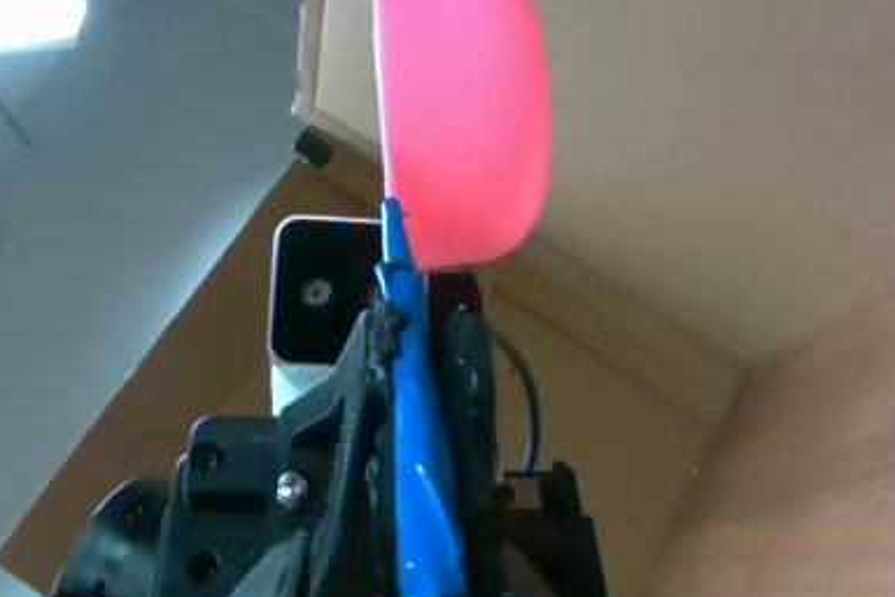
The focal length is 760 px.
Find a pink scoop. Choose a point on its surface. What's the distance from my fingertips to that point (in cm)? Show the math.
Where the fingertips would meet: pixel (393, 579), depth ~ 9.5 cm
Pink scoop: pixel (462, 66), depth ~ 14.0 cm
Ahead = object depth - fingertip depth = 14.0 - 9.5 = 4.5 cm
Right of the fingertips ~ 1.3 cm
Down from the fingertips ~ -7.8 cm
Distance = sqrt(ahead**2 + right**2 + down**2) = sqrt(4.5**2 + 1.3**2 + (-7.8)**2) = 9.1 cm
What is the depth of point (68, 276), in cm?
243.6
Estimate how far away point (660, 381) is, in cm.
109.1
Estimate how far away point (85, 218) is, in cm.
249.4
